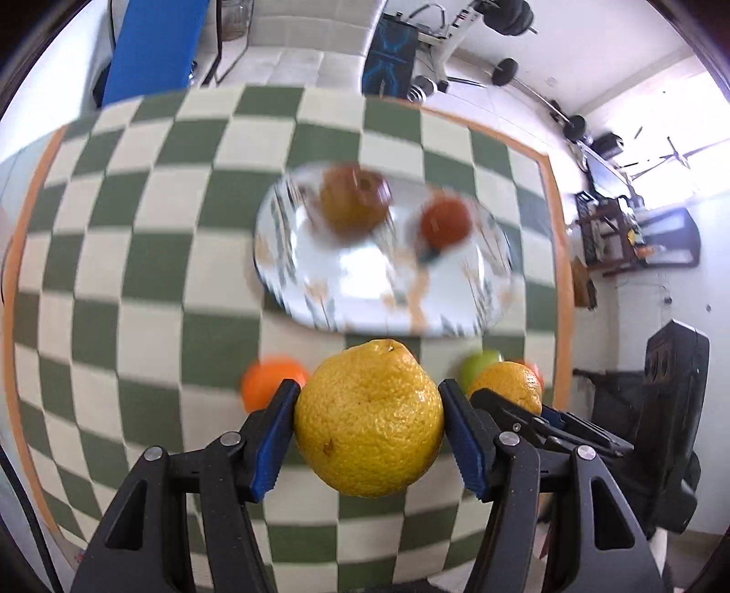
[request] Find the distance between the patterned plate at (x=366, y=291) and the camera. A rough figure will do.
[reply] 0.27m.
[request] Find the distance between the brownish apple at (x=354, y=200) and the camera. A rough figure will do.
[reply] 0.21m.
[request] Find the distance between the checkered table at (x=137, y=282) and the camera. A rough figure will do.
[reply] 0.21m.
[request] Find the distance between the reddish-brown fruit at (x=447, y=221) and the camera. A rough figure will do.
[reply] 0.24m.
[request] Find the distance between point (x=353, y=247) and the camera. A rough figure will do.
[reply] 0.27m.
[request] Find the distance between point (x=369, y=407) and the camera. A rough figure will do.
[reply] 0.08m.
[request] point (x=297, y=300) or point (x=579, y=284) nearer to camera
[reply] Point (x=297, y=300).
